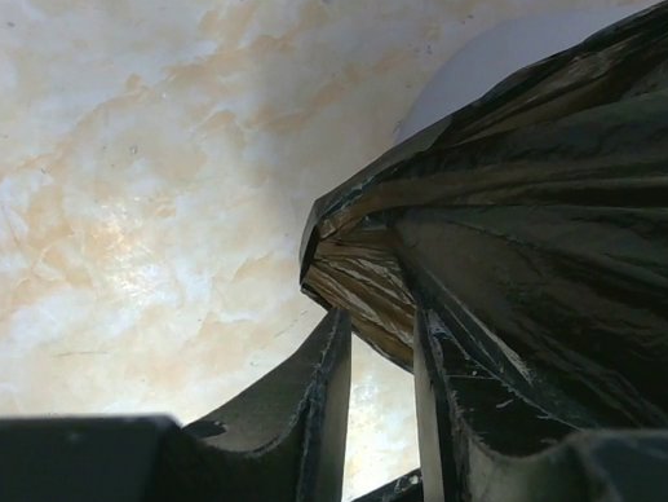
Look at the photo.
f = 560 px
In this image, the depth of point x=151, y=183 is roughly 23.8 centimeters.
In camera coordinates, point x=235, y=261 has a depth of 26.6 centimeters.
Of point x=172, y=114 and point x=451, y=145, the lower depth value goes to point x=451, y=145.
